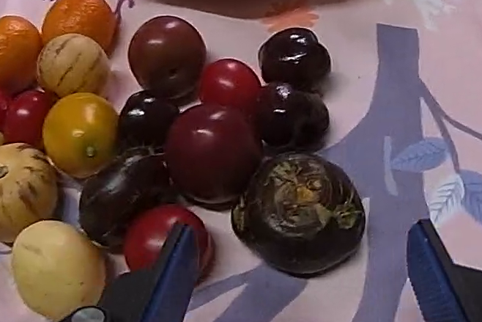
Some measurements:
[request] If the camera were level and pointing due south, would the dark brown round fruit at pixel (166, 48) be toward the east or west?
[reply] east
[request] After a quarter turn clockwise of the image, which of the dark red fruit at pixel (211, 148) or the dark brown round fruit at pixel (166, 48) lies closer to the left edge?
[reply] the dark red fruit
